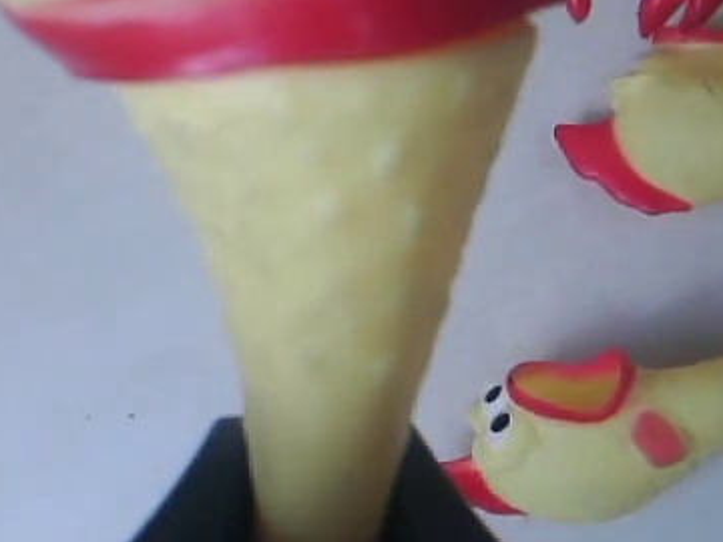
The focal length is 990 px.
Distance of the point at (161, 368) from the lens (m)? No need to be exact. Estimated at 0.35 m.
Let me know the depth of the point at (201, 37). Measure in m. No need to be exact. It's 0.07 m away.
Estimate depth: the point at (288, 486). Measure in m. No need to be exact. It's about 0.09 m away.
What distance separates the point at (705, 416) from the camera (m)? No need to be exact. The point at (705, 416) sits about 0.28 m away.
What's the camera's distance to the point at (683, 454) (m)? No need to be exact. 0.28 m.
Estimate the true distance between the point at (161, 368) and the point at (201, 37). Measure in m. No need to be exact. approx 0.29 m
